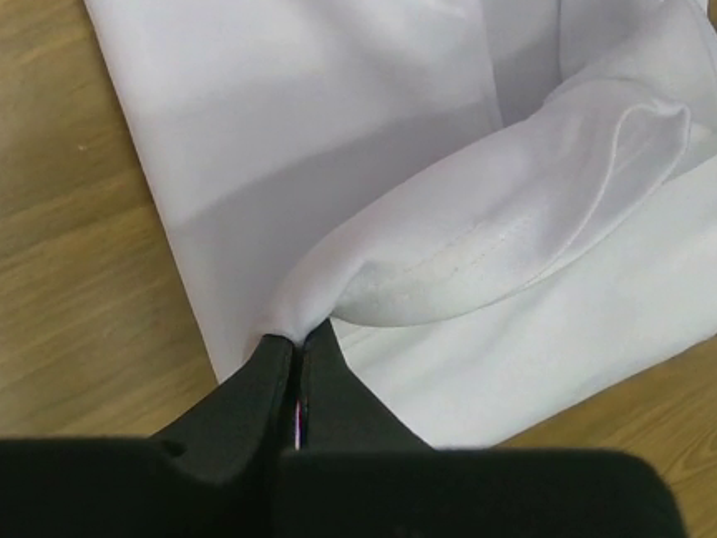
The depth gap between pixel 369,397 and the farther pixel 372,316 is 55 mm.
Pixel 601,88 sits 169 mm from the camera.
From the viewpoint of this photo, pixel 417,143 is 215 mm away.
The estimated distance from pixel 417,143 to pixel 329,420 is 146 mm.
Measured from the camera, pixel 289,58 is 191 mm away.
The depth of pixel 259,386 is 98 mm.
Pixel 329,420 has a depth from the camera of 85 mm.
